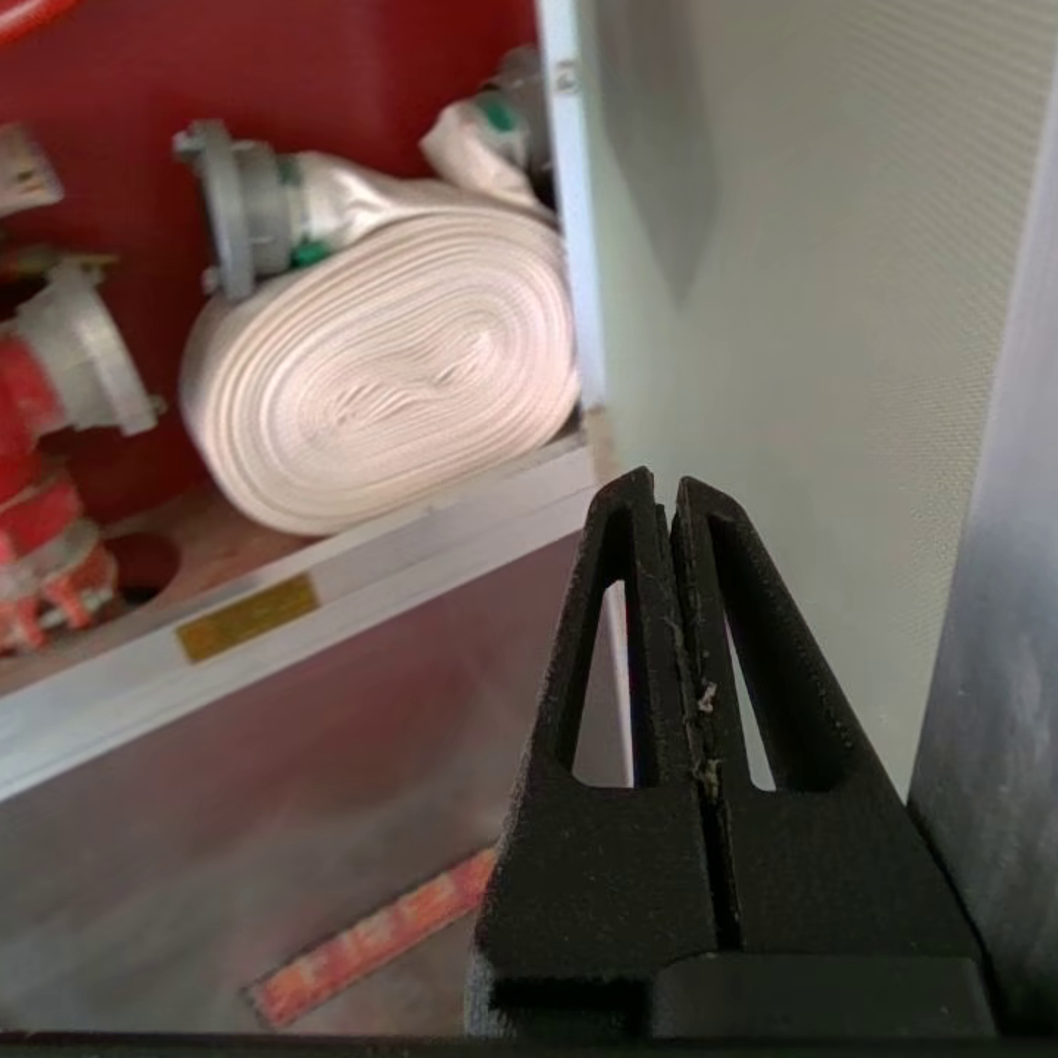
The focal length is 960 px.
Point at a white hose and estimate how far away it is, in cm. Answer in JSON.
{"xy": [382, 376], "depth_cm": 64.8}
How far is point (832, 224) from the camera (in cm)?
38.4
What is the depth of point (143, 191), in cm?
61.6
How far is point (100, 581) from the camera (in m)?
0.63
